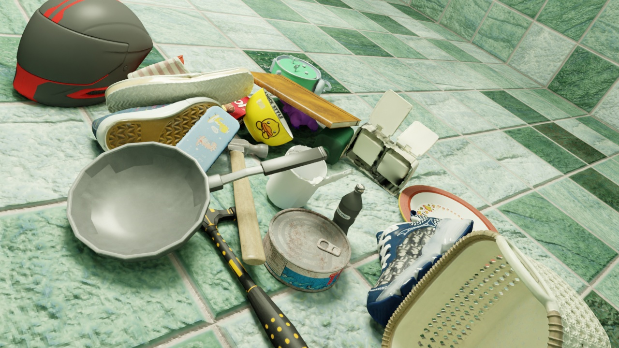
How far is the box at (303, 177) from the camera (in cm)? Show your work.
Edge pixels: (267, 194), (351, 169)
Real span parallel to the image plane ≈ 14.4 cm
Apparent span = sqrt((351 - 267)^2 + (194 - 169)^2) = 88 px
Focal length ≈ 440 px
Depth = focal length * real span / apparent span = 440 * 14.4 / 88 = 72.0 cm
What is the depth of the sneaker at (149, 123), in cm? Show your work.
Edge pixels: (92, 128), (220, 106)
Real span parallel to the image plane ≈ 22.6 cm
Apparent span = sqrt((220 - 92)^2 + (128 - 106)^2) = 130 px
Depth = focal length * real span / apparent span = 440 * 22.6 / 130 = 76.5 cm
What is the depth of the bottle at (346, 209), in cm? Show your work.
Edge pixels: (362, 185), (338, 226)
Real span parallel to the image plane ≈ 7.7 cm
Apparent span = sqrt((362 - 338)^2 + (226 - 185)^2) = 48 px
Depth = focal length * real span / apparent span = 440 * 7.7 / 48 = 70.6 cm
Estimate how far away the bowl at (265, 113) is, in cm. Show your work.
Edge pixels: (253, 94), (281, 145)
Real span parallel to the image plane ≈ 11.6 cm
Apparent span = sqrt((281 - 253)^2 + (145 - 94)^2) = 58 px
Depth = focal length * real span / apparent span = 440 * 11.6 / 58 = 88.0 cm
